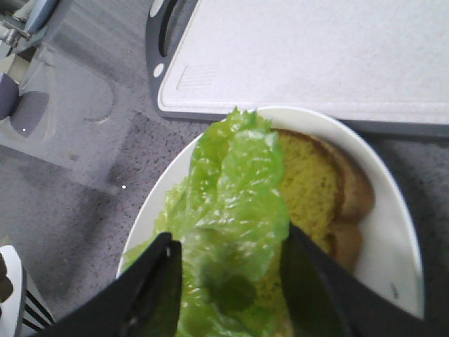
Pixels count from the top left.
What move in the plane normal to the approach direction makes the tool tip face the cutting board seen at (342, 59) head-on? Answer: right by 6.2 cm, then up by 5.6 cm
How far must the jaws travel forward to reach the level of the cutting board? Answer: 10.0 cm
